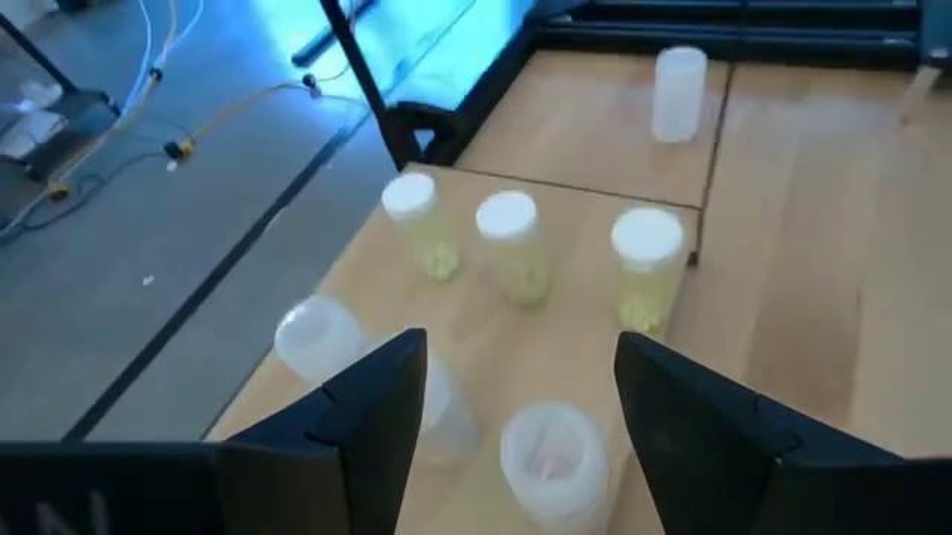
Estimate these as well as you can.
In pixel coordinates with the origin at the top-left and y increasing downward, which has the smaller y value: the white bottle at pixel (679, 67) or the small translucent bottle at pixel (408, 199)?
The white bottle.
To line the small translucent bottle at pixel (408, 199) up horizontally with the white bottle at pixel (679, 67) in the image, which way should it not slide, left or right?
Left.
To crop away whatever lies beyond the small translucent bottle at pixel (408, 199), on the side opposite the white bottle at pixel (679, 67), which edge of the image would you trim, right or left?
Left.
